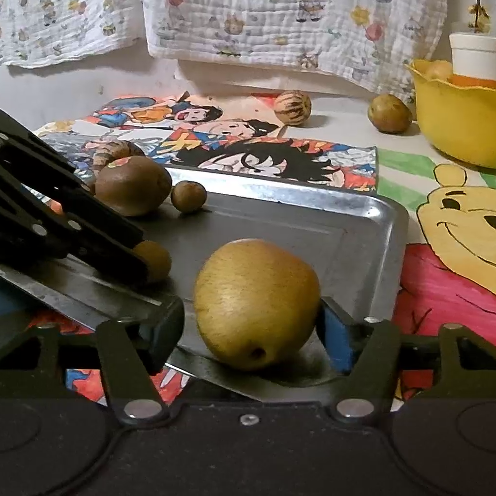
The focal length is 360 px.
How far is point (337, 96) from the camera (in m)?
0.538
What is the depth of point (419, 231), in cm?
26.6
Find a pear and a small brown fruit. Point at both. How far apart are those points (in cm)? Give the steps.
Pear: pixel (257, 297), depth ≈ 12.0 cm
Small brown fruit: pixel (187, 196), depth ≈ 29.0 cm
Difference across the image ≈ 6.8 cm
Depth difference = 29.0 − 12.0 = 17.0 cm
Straight-line distance = √(difference across the image² + depth difference²) = √(6.8² + 17.0²) = 18.3 cm
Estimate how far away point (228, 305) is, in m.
0.121
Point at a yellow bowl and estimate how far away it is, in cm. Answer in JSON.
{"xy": [475, 124], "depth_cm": 31.8}
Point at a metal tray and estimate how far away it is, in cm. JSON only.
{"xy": [348, 234], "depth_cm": 25.7}
